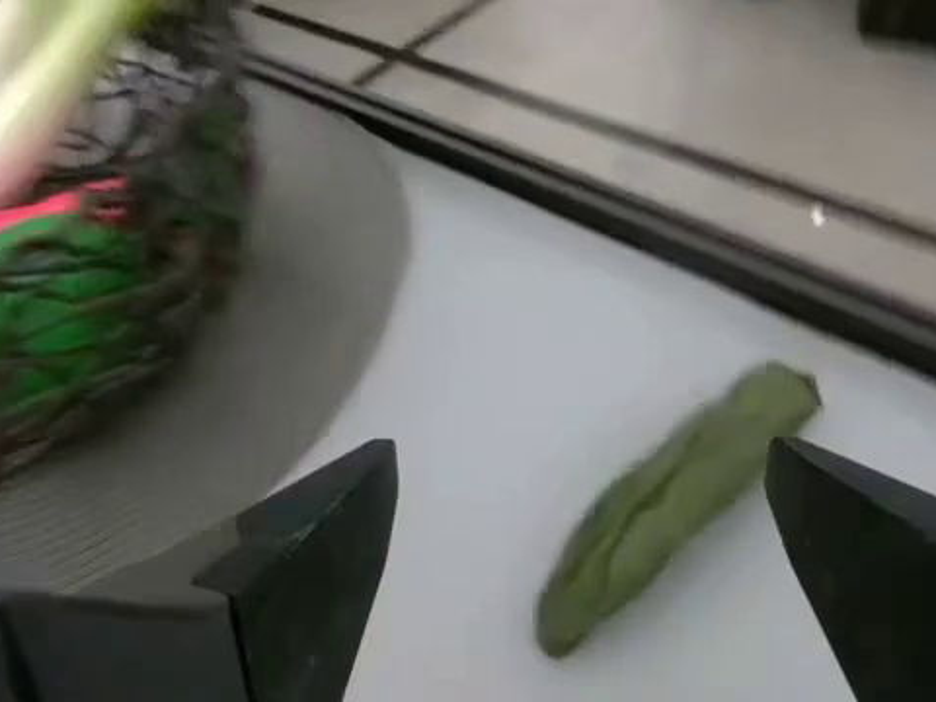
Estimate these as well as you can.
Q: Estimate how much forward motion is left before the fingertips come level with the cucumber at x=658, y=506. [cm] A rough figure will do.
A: 8 cm.
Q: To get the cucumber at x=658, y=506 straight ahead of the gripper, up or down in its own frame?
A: Down.
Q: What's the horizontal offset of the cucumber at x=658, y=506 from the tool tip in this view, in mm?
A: Right: 34 mm.
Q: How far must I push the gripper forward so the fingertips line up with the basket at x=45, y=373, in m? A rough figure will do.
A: 0.09 m.
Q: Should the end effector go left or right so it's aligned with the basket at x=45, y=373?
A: Left.
